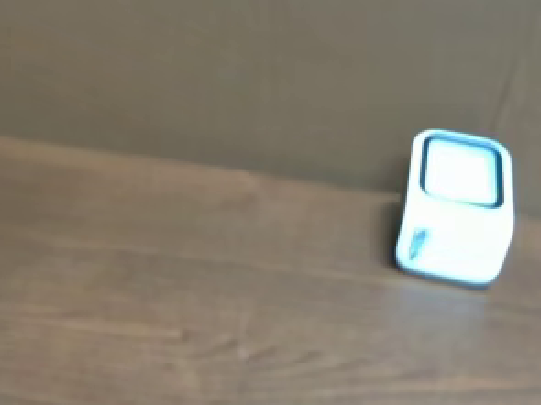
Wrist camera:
For this image, determine the depth of the surface at 398,153. -> 63.9 cm
Which is farther away in this picture, the surface at 419,162 or the surface at 121,343? -> the surface at 419,162
Depth estimate for the surface at 420,244, please. -> 51.0 cm
need distance the surface at 406,209 to the surface at 420,244 -> 3.2 cm
